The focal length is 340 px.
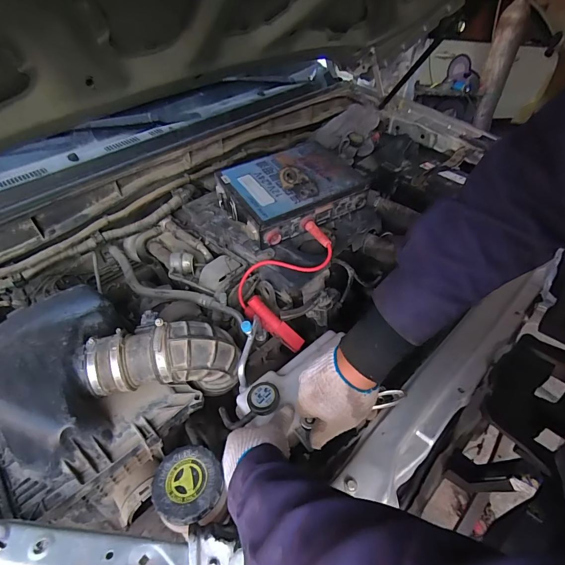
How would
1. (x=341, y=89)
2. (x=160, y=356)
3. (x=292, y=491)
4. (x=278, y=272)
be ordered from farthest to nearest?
(x=341, y=89)
(x=278, y=272)
(x=160, y=356)
(x=292, y=491)

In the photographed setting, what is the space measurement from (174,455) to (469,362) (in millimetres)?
466

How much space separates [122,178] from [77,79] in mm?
245

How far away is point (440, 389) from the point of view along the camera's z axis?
50.9cm

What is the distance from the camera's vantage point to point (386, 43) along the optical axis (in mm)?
1038

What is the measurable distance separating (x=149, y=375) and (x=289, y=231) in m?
0.40

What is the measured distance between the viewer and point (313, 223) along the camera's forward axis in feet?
2.36

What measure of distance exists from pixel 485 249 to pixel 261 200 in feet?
1.57

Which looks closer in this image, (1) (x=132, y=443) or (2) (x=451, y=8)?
(1) (x=132, y=443)

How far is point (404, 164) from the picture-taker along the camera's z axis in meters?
1.00

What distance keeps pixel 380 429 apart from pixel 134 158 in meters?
0.73

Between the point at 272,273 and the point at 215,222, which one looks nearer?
the point at 272,273

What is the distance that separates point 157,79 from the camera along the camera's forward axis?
65.6 centimetres

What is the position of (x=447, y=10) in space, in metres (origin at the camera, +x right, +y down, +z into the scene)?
(0.458, -0.757, 0.949)

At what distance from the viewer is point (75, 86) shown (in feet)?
1.76

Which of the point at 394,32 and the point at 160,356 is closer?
the point at 160,356

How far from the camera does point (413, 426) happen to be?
18.46 inches

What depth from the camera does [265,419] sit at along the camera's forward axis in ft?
1.66

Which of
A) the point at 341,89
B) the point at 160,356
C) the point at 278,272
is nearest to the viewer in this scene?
the point at 160,356

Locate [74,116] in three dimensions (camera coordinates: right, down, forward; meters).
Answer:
(-0.375, -0.299, 0.615)

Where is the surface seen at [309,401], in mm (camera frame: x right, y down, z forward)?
(33, 146, 417)

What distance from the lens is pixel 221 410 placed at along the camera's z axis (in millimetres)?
547

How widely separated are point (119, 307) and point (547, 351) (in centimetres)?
104.3
